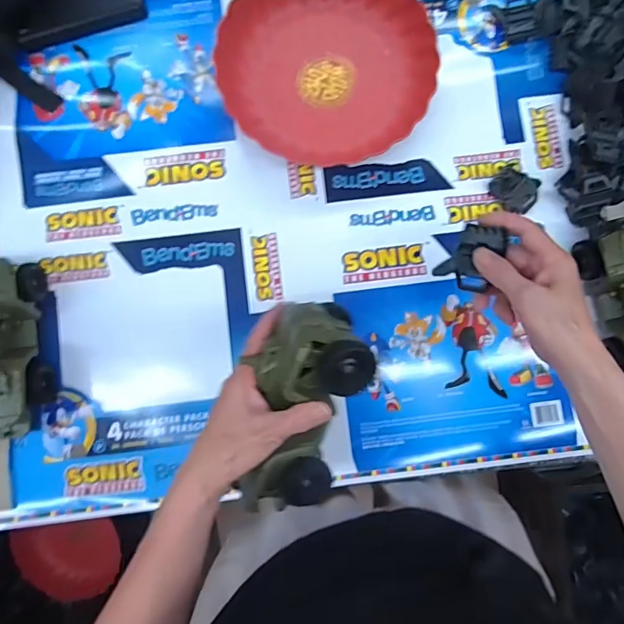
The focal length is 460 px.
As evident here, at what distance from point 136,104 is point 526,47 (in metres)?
0.474

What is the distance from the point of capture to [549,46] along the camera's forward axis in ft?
1.736

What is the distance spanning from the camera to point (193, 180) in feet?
1.813

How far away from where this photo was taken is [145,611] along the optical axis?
1.034ft

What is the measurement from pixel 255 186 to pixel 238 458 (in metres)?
0.325

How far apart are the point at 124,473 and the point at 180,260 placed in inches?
9.80

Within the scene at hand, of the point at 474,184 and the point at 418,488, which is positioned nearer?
the point at 418,488

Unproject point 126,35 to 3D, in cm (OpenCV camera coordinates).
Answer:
(-22.4, -33.5, 56.8)

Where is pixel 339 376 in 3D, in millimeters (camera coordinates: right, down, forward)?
(21, 49, 351)

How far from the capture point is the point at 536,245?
1.172ft

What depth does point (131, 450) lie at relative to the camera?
0.544 meters

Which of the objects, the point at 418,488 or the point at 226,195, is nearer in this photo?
the point at 418,488

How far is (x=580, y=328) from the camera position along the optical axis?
0.330 meters

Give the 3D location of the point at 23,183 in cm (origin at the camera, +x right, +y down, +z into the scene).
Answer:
(-34.0, -15.2, 56.5)

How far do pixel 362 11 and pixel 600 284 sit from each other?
1.365 ft

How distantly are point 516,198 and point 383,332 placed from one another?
217 mm

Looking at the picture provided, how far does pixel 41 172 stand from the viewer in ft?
1.856

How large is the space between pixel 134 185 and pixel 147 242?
6.7 centimetres

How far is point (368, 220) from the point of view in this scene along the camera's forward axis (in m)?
0.539

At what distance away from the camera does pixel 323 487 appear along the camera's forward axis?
0.395 metres
